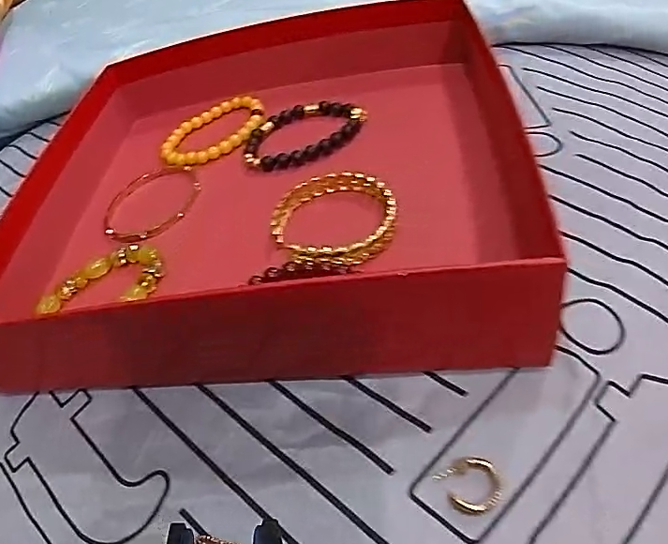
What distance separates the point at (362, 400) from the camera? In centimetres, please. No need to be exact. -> 20 centimetres, roughly.
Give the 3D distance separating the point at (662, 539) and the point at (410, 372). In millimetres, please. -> roughly 103 millimetres
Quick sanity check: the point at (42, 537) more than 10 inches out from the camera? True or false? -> False.
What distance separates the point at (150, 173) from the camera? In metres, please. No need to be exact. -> Somewhere near 0.33 metres.
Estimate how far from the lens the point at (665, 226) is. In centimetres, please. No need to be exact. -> Somewhere near 23 centimetres.
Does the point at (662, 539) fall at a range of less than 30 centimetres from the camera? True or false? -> True.
